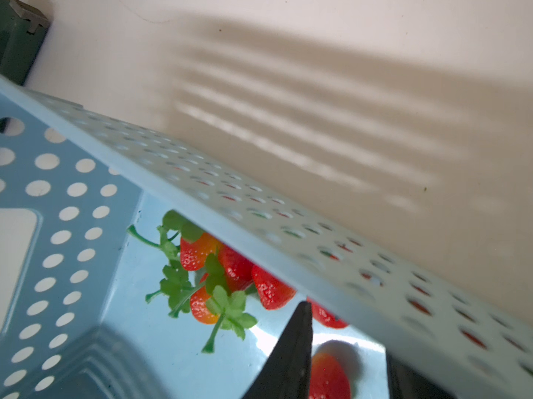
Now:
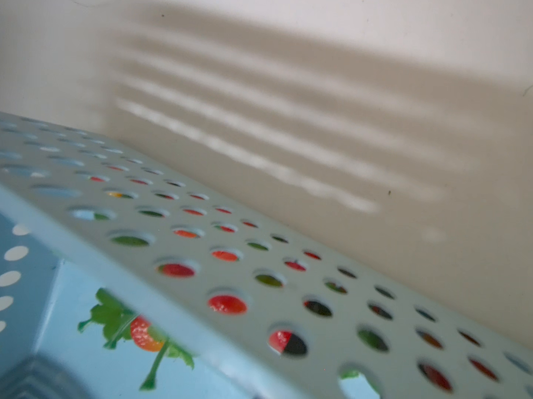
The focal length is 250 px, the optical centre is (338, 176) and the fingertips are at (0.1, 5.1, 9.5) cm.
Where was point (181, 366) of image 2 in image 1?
[233, 338]
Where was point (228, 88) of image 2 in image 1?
[276, 94]
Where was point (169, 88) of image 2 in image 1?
[223, 94]
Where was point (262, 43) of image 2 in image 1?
[308, 54]
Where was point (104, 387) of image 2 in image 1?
[158, 356]
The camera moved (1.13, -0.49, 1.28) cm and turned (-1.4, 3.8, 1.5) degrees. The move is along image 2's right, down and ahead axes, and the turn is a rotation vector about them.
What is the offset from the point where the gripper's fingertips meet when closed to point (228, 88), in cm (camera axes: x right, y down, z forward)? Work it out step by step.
In image 1: (276, 94)
Lens distortion: small
Without the rotation = (276, 94) rotated by (1.4, -3.8, -1.5) degrees = (255, 87)
Parallax in x = 255 − 228 = 27 px
Pixels from centre = 255 − 338 = -83 px
Depth = (focal length × move right − pixels from centre × move ahead) / parallax = (250 × 1.13 − (-83) × 1.28) / 27 = (282.5 − (-106.24)) / 27 = 388.74 / 27 = 14.4 cm
Right of the camera ≈ -6.4 cm
Down from the camera ≈ -4.7 cm
From the fingertips = (right, down, depth) − fingertips = (-6.4, -4.7, 14.4) − (0.1, 5.1, 9.5) = (-6.5, -9.8, 4.9) cm
Would closing now pinch that exact spot? no
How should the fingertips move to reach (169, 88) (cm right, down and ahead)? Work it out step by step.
In image 1: (223, 94)
Lens distortion: small
Without the rotation = (223, 94) rotated by (1.4, -3.8, -1.5) degrees = (199, 88)
Parallax in x = 199 − 169 = 30 px
Pixels from centre = 199 − 338 = -139 px
Depth = (focal length × move right − pixels from centre × move ahead) / parallax = (250 × 1.13 − (-139) × 1.28) / 30 = (282.5 − (-177.92)) / 30 = 460.42 / 30 = 15.3 cm
Right of the camera ≈ -10.4 cm
Down from the camera ≈ -5.0 cm
From the fingertips = (right, down, depth) − fingertips = (-10.4, -5.0, 15.3) − (0.1, 5.1, 9.5) = (-10.5, -10.1, 5.8) cm
Would closing now pinch that exact spot? no
